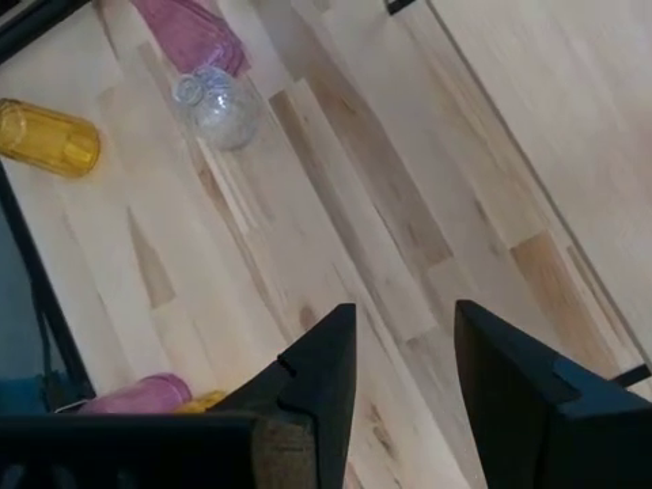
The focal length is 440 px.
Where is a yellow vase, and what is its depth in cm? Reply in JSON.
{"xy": [34, 135], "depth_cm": 42.0}
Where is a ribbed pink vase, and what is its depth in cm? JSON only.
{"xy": [158, 394], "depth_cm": 42.4}
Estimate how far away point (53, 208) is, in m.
0.495
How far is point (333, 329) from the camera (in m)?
0.088
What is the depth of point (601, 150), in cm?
25.2
